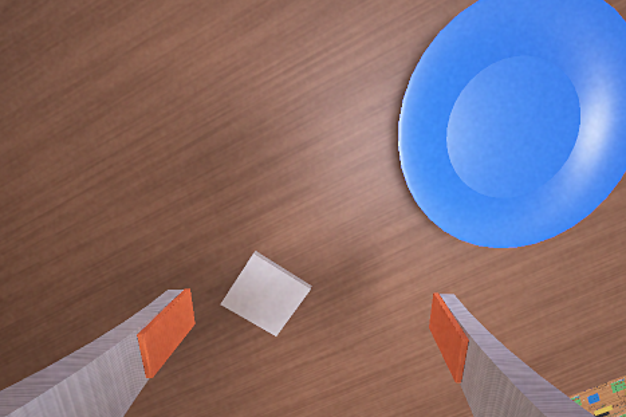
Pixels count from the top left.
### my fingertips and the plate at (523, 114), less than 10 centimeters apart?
no

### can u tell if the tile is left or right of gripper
left

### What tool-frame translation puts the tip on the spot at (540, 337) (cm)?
right by 19.5 centimeters, down by 9.9 centimeters, forward by 12.2 centimeters

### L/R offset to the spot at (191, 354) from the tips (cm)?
left by 12.3 centimeters

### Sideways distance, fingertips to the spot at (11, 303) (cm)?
left by 26.7 centimeters

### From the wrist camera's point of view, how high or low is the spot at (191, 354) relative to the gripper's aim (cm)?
down by 11.4 centimeters

